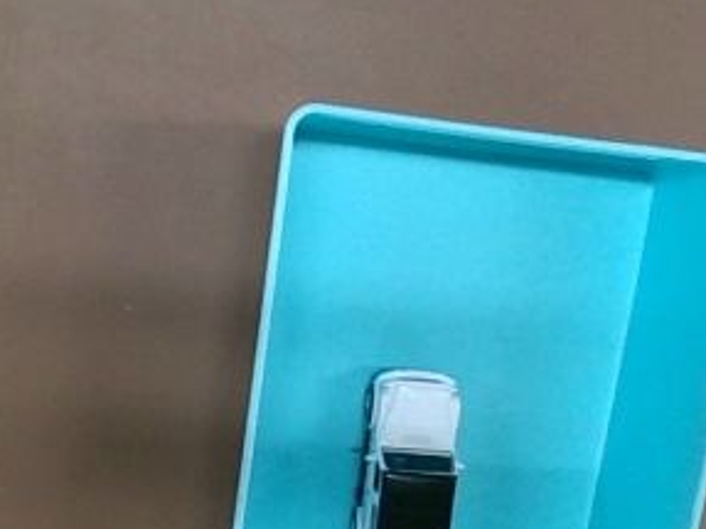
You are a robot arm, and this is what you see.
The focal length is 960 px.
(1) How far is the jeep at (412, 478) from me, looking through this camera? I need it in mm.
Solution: 536 mm
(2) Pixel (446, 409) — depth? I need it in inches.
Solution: 22.0 in
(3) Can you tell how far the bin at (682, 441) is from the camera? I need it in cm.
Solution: 53.1 cm
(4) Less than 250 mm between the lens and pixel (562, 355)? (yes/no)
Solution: No
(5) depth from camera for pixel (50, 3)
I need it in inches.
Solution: 20.6 in
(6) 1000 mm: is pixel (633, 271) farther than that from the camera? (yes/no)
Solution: No
